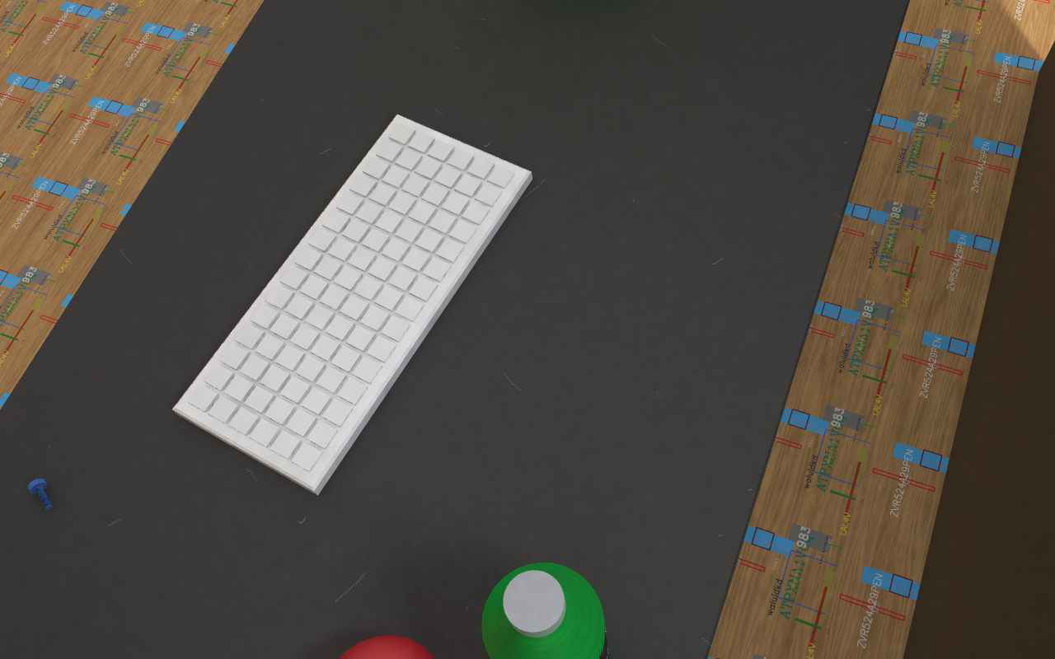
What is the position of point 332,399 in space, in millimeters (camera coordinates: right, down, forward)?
(-141, 51, 753)

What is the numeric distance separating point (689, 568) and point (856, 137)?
0.375 m

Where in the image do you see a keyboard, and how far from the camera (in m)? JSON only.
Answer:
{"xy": [354, 302], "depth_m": 0.785}

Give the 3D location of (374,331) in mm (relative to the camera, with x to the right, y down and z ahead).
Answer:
(-114, 2, 775)

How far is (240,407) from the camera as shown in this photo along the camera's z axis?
75.7 centimetres

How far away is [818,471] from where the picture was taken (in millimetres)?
1422

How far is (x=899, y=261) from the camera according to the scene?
1.555 m

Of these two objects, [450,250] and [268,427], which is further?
[450,250]

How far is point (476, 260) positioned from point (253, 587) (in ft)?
0.949

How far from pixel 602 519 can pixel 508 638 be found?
18.9cm

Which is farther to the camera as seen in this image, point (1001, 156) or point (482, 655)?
point (1001, 156)

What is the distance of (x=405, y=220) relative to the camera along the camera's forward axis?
0.814m

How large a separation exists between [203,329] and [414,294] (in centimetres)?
16.9

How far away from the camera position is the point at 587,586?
56.0 centimetres

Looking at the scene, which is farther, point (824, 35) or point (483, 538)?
point (824, 35)

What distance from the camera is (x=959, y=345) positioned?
4.874 ft

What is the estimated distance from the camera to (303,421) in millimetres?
744

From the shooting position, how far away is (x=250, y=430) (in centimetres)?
74.8
